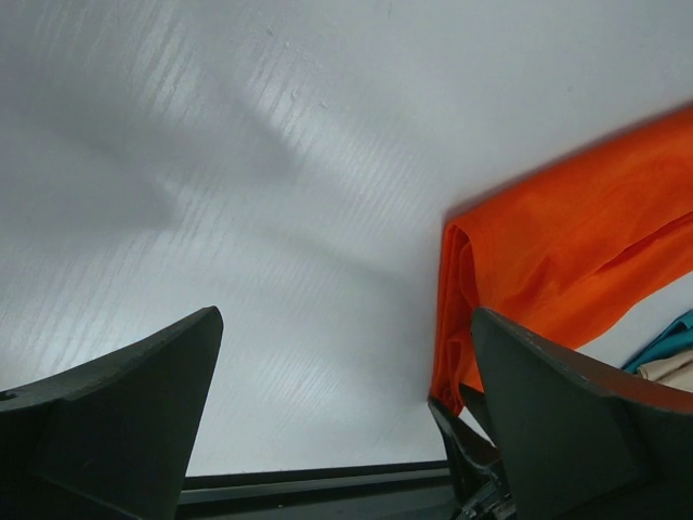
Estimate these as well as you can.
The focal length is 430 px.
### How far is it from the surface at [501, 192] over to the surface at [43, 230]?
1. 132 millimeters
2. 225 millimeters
2

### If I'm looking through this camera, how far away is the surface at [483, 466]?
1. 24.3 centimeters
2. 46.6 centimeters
1

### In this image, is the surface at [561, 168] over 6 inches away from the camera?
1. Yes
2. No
1

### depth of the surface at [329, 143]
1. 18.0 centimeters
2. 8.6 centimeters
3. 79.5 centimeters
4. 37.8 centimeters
1

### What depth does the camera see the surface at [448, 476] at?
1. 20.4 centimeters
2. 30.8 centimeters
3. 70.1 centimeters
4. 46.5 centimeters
4

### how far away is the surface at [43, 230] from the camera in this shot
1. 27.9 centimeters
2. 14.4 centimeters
2

